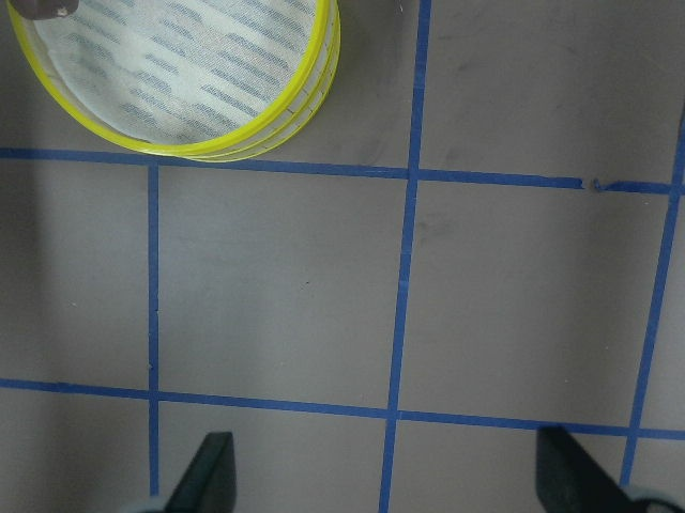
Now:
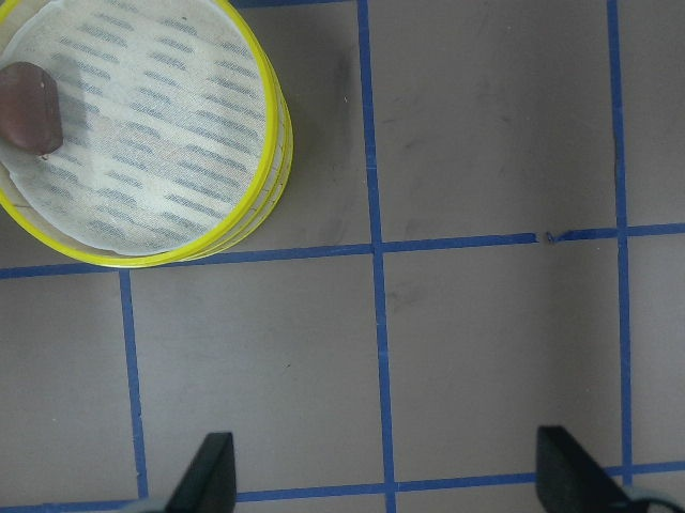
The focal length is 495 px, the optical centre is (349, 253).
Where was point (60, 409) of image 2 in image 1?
[81, 295]
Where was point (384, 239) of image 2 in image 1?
[421, 166]
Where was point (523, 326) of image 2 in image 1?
[552, 274]
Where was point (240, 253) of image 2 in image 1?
[272, 162]
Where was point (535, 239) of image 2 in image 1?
[581, 185]
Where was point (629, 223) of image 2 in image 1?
[684, 182]
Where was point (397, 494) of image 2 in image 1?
[398, 421]
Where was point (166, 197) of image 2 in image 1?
[203, 88]
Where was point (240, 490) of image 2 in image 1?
[246, 395]
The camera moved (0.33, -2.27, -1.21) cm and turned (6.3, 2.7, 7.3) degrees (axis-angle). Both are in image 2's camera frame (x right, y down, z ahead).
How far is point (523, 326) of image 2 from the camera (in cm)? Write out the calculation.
In image 1: (552, 274)
Lens distortion: small
Corrected for the turn = (552, 274) rotated by (-6.3, -2.7, -7.3) degrees = (531, 304)
Parallax in y = 304 - 326 = -22 px
Pixels from centre = 304 - 253 = 51 px
Depth = (focal length * move down - pixels from centre * move ahead) / parallax = (495 * (-2.27) - 51 * (-1.21)) / (-22) = (-1123.65 - (-61.71)) / (-22) = -1061.94 / (-22) = 48.3 cm
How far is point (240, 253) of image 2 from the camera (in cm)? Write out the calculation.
In image 1: (272, 162)
Lens distortion: small
Corrected for the turn = (272, 162) rotated by (-6.3, -2.7, -7.3) degrees = (242, 229)
Parallax in y = 229 - 253 = -24 px
Pixels from centre = 229 - 253 = -24 px
Depth = (focal length * move down - pixels from centre * move ahead) / parallax = (495 * (-2.27) - (-24) * (-1.21)) / (-24) = (-1123.65 - 29.04) / (-24) = -1152.69 / (-24) = 48.0 cm
